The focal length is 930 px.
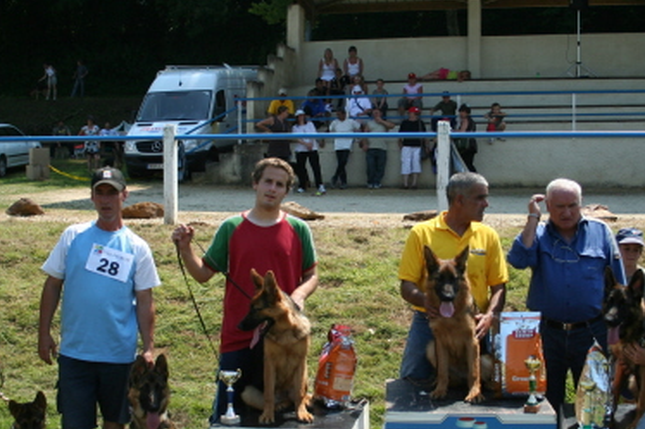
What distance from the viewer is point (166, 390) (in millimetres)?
5455

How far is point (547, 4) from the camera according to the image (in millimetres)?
22557

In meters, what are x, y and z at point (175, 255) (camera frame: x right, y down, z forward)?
(-1.50, 0.43, 9.61)

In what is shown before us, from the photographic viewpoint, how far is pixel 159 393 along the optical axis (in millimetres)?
5421

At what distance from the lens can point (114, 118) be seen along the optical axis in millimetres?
35608

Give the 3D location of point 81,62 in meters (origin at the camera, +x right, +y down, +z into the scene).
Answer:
(-9.72, -6.13, 38.52)

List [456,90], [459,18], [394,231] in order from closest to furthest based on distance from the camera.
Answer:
[394,231], [456,90], [459,18]

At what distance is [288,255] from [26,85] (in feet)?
124

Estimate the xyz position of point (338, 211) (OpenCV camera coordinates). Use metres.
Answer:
(0.24, -0.05, 13.19)

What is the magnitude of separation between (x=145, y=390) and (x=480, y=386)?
6.30 ft

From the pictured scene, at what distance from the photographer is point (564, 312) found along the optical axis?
540 centimetres

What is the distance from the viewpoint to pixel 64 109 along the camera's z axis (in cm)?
3690

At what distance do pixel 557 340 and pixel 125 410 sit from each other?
2.58m

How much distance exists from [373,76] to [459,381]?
56.5 ft

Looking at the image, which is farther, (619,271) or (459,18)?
(459,18)

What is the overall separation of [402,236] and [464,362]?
4813 mm

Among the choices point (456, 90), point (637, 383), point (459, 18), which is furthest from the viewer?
point (459, 18)

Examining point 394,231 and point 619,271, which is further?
point 394,231

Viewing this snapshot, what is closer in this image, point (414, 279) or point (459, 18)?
point (414, 279)

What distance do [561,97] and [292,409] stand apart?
16.1 meters

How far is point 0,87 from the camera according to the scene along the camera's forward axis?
40.9 metres

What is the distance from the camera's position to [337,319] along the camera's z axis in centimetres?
825

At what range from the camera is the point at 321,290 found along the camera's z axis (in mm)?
8746
